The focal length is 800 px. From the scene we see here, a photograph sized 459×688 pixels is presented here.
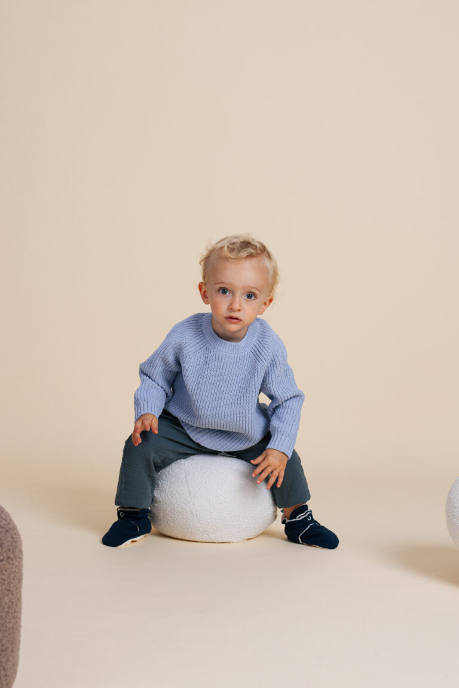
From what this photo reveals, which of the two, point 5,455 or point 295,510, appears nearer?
point 295,510

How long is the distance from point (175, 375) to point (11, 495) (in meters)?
1.08

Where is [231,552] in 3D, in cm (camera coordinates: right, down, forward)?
(1, 77, 295)

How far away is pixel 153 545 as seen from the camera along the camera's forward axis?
9.99ft

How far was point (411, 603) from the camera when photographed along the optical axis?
2387mm

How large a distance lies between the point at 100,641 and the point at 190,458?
1.18m

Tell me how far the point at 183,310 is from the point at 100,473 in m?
1.25

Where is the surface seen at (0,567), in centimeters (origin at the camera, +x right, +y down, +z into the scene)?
(-45, 44, 156)

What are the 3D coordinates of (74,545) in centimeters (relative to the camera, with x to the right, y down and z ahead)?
(-58, 75, 297)

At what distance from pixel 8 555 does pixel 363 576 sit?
4.74ft

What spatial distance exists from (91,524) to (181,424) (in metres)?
0.57

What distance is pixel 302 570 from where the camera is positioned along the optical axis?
2.74 m

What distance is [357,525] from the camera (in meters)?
3.40

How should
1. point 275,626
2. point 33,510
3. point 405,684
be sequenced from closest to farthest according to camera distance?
point 405,684
point 275,626
point 33,510

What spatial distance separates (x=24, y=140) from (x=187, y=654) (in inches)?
161

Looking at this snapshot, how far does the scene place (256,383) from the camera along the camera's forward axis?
10.4 feet

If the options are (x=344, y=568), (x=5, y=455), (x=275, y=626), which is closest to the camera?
(x=275, y=626)

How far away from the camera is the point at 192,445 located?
320cm

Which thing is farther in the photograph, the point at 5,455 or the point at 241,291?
the point at 5,455

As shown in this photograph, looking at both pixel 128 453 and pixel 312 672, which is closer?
pixel 312 672

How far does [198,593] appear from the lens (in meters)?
2.44

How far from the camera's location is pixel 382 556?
115 inches

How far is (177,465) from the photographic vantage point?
10.3ft
